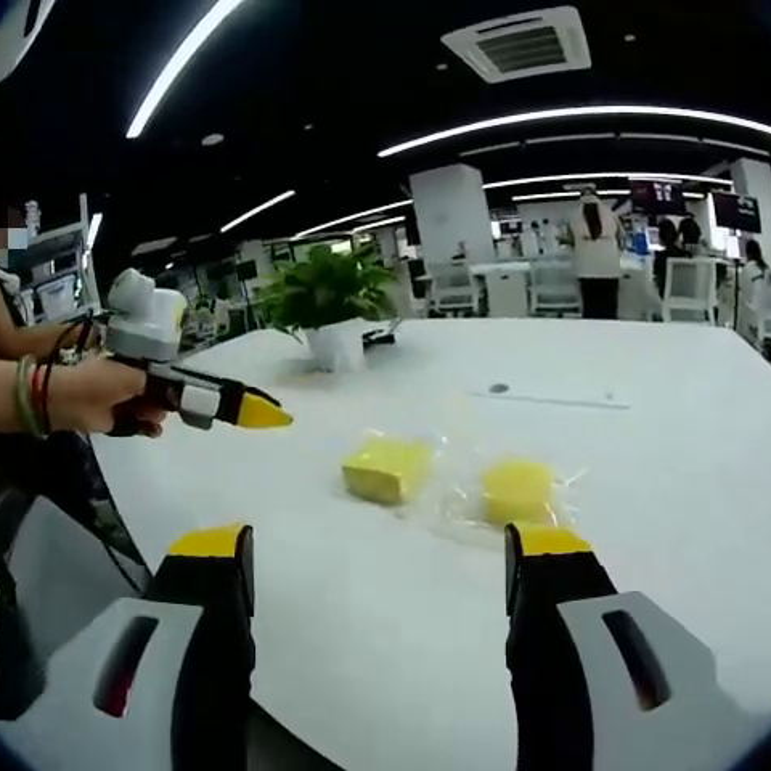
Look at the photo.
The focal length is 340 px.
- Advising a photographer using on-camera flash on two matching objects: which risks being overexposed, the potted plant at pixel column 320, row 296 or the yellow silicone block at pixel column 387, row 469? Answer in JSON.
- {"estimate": "the yellow silicone block"}
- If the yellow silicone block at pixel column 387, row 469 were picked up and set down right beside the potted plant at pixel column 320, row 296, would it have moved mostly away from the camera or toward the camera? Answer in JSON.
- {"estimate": "away from the camera"}
